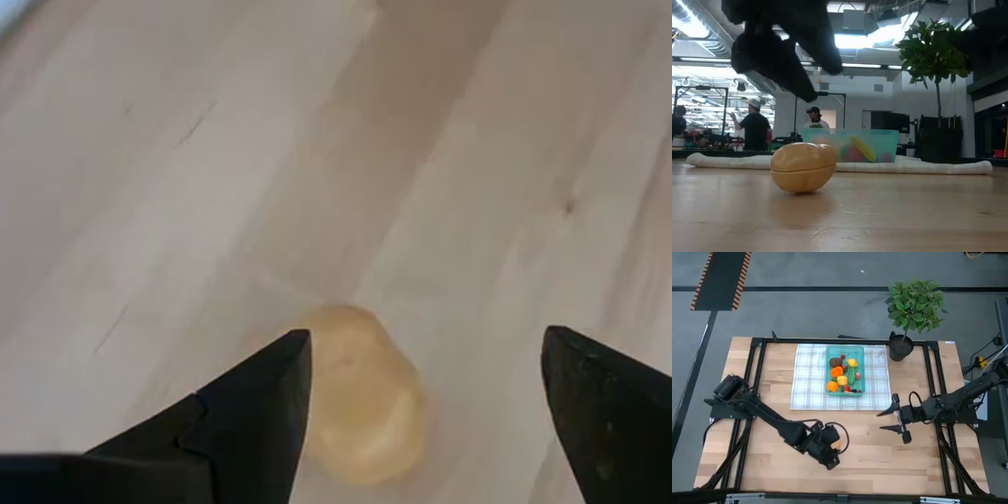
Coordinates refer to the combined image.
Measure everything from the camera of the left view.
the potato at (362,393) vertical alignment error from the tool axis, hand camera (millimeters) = 32 down
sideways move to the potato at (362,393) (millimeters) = 12 to the left
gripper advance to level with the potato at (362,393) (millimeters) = 32
